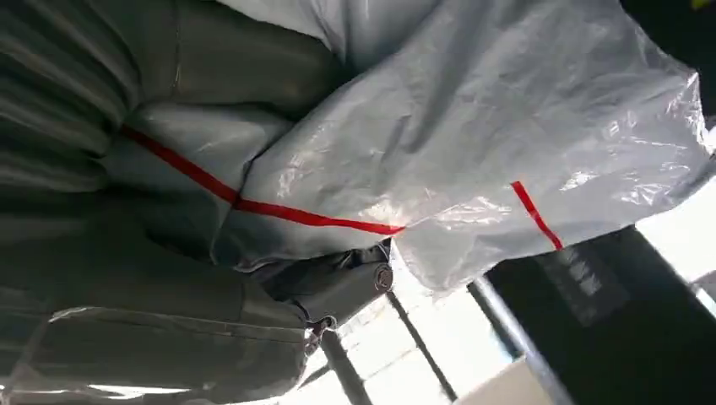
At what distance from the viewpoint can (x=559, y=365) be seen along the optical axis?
315 millimetres

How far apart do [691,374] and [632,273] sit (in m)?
0.086

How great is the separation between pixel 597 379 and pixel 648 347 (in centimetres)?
5.2

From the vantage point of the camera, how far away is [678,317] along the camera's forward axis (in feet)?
1.020

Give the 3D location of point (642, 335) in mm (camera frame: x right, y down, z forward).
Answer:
(245, 112, 311)

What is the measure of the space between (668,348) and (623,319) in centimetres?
3.8

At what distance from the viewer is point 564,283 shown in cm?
33.2

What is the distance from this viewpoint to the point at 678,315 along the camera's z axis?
0.311 meters

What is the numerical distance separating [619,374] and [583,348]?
33 millimetres

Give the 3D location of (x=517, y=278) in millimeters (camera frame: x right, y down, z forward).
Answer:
(148, 68, 339)

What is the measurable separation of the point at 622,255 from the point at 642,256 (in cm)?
1.7

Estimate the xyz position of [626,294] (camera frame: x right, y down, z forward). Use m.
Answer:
(0.238, 0.080, 0.321)

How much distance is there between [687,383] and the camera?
297 mm

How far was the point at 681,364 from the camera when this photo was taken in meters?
0.301

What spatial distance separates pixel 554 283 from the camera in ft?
1.092

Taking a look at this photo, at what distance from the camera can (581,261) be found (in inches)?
13.17

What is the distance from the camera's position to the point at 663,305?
31.5cm
